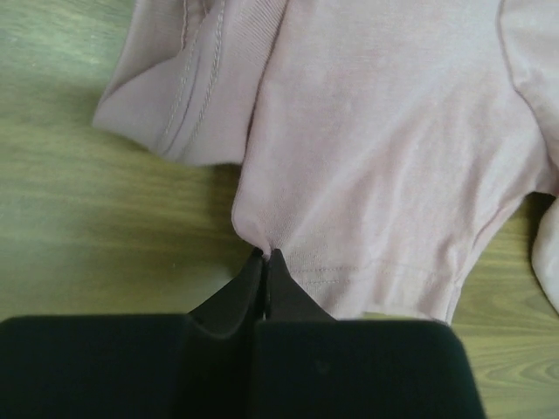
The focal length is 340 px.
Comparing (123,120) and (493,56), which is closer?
(123,120)

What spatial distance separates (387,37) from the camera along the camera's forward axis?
15.0 centimetres

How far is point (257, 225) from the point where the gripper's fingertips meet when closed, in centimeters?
1.4

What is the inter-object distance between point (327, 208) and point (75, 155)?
107 mm

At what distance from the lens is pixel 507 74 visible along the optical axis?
18.4cm

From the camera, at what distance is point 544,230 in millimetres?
222

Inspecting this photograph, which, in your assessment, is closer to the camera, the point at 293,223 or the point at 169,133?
the point at 169,133

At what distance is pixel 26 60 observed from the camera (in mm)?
110

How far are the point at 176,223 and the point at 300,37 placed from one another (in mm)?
91

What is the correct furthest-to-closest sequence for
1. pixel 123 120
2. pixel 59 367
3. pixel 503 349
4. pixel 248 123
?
pixel 503 349
pixel 248 123
pixel 123 120
pixel 59 367

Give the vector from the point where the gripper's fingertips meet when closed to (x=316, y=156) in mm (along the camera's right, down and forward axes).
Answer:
(22, -44, 6)

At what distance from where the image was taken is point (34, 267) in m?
0.129

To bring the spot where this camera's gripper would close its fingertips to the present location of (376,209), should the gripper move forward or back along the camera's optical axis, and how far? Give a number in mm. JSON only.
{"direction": "forward", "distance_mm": 25}

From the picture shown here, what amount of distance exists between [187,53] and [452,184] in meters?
0.153

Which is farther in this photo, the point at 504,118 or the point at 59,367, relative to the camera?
the point at 504,118

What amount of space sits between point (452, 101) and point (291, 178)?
9.7 centimetres

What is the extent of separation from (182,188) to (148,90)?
40mm

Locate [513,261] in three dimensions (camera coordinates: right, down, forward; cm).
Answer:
(16.0, 3.3, 23.4)

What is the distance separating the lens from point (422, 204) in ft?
0.617

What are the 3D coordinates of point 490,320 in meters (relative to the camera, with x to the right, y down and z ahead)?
(0.152, 0.078, 0.246)

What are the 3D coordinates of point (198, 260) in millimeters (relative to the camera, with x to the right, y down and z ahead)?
(-37, 21, 152)

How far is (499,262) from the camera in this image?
229 millimetres

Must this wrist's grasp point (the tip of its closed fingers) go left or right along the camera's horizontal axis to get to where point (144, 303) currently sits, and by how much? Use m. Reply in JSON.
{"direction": "left", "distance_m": 0.054}

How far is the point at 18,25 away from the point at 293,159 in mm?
105

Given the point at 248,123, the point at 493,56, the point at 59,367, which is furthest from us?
the point at 493,56

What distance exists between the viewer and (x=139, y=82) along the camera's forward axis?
0.115m

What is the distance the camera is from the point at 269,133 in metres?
0.144
